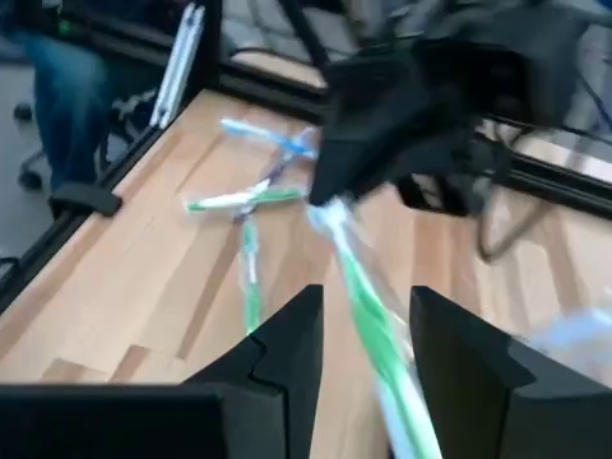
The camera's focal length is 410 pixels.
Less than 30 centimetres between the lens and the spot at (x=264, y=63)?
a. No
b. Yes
a. No
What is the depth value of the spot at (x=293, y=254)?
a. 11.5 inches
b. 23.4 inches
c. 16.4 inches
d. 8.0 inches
c. 16.4 inches
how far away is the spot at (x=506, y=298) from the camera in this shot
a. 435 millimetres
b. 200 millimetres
a. 435 millimetres
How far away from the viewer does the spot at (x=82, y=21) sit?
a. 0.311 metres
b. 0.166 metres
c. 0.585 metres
c. 0.585 metres
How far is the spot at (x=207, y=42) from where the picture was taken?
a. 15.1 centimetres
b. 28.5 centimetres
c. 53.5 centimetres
c. 53.5 centimetres
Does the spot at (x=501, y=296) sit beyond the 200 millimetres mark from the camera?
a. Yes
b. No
a. Yes
